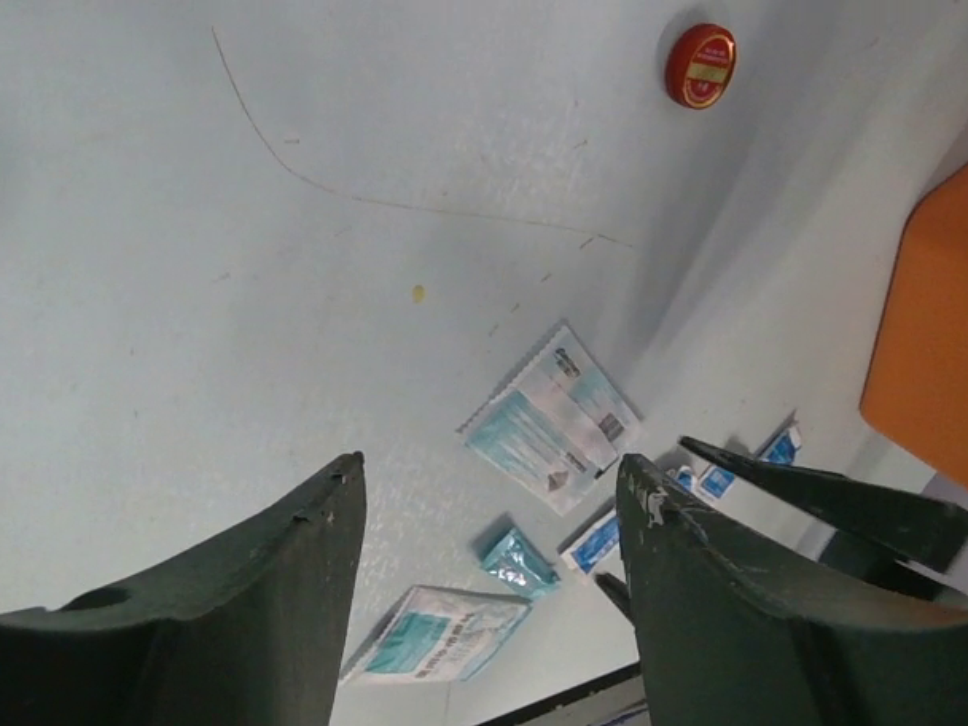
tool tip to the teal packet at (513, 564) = 19.9 centimetres
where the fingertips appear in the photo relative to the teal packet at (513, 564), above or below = above
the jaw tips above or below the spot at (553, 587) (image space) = above
